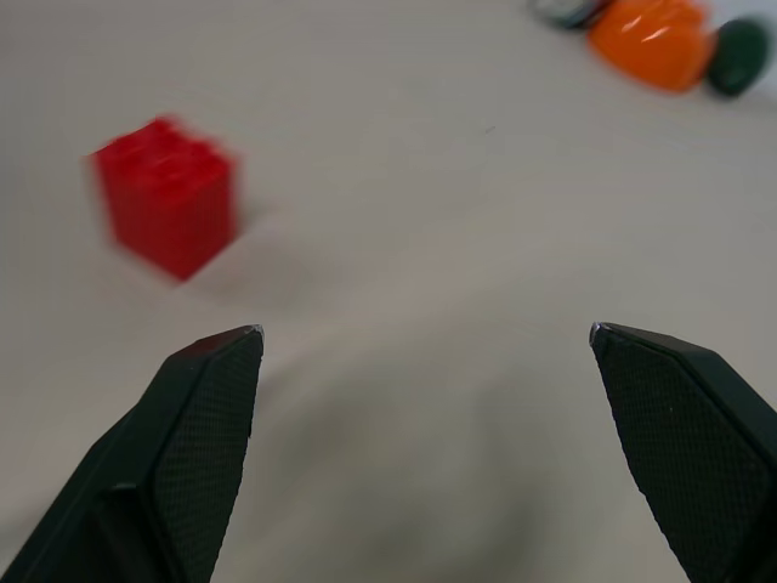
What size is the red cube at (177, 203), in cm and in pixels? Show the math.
True size ≈ 4.6 cm
Opposite edges: (119, 137), (219, 251)
Apparent size = √((219 - 119)² + (251 - 137)²) = 152 px
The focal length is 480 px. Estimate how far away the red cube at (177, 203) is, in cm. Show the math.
Distance = focal length · true size / apparent size = 480 · 4.6 / 152 = 14.5 cm
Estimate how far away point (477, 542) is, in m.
0.119
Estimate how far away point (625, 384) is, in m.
0.088
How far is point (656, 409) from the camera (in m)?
0.079
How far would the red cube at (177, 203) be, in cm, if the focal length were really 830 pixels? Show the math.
Distance = focal length · true size / apparent size = 830 · 4.6 / 152 = 25.1 cm
